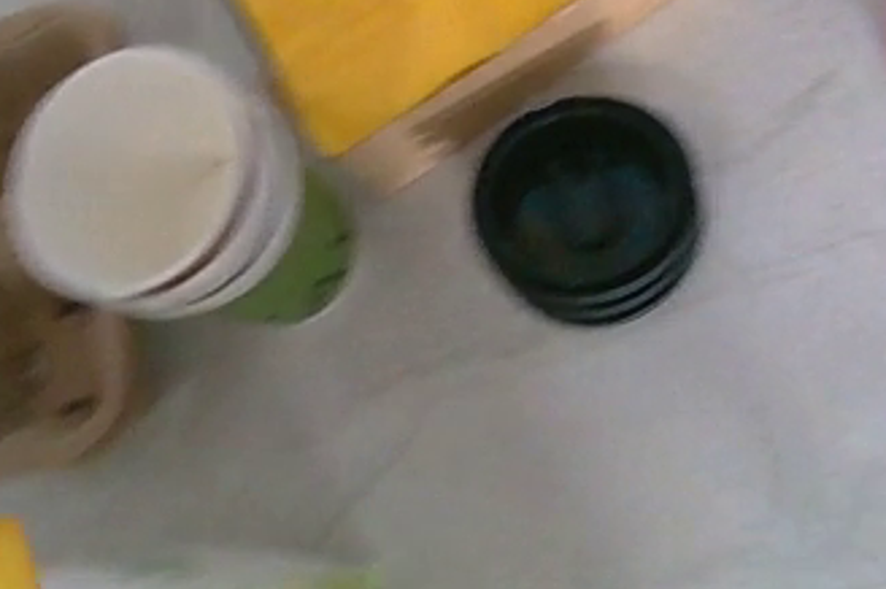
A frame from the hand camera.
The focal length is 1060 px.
If this photo were placed immediately to the left of another photo, would the lids be closer to the join than to this photo's outer edge? Yes.
Which image half, left or right, should the arm drop a lid in so it is on the other side from the lids? Left.
